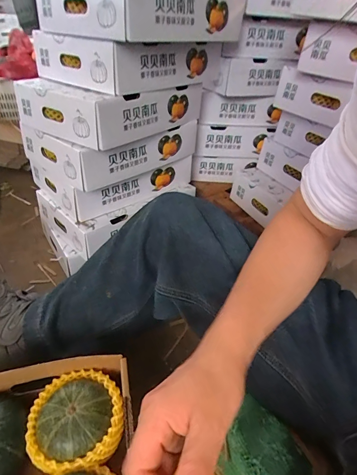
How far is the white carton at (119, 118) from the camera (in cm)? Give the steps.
Endpoints: (17, 107), (200, 114)
Physical size ≈ 42.9 cm
Apparent size = sqrt((200 - 17)^2 + (114 - 107)^2) = 183 px
Focal length ≈ 300 px
Distance from the camera = focal length * physical size / apparent size = 300 * 42.9 / 183 = 70.3 cm
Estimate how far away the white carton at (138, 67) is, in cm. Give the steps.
Endpoints: (36, 59), (218, 72)
Physical size ≈ 42.1 cm
Apparent size = sqrt((218 - 36)^2 + (72 - 59)^2) = 182 px
Distance from the camera = focal length * physical size / apparent size = 300 * 42.1 / 182 = 69.4 cm
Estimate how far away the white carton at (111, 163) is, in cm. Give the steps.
Endpoints: (24, 151), (195, 146)
Physical size ≈ 43.1 cm
Apparent size = sqrt((195 - 24)^2 + (151 - 146)^2) = 171 px
Distance from the camera = focal length * physical size / apparent size = 300 * 43.1 / 171 = 75.6 cm
